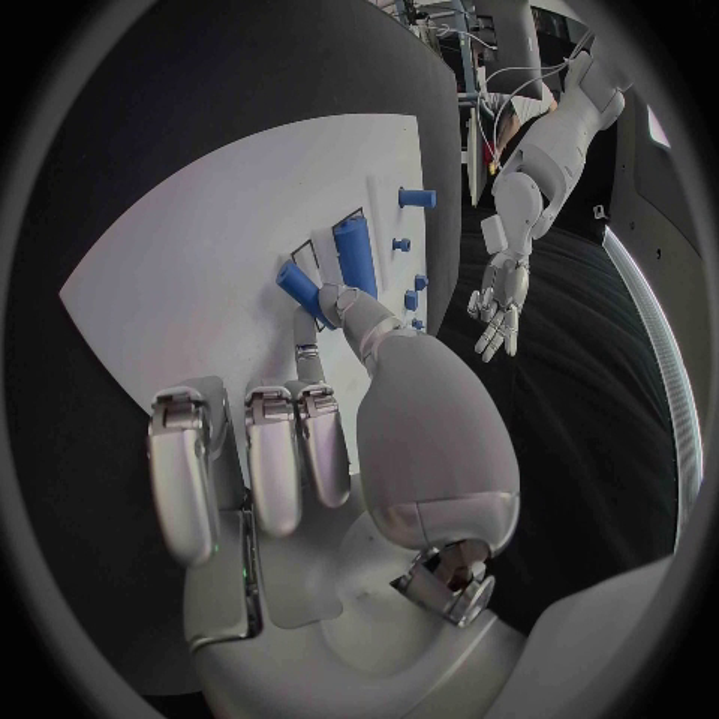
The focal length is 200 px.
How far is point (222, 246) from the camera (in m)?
0.093
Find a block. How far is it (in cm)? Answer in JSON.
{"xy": [355, 249], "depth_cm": 14.3}
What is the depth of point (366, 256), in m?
0.151
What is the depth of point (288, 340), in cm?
14.7
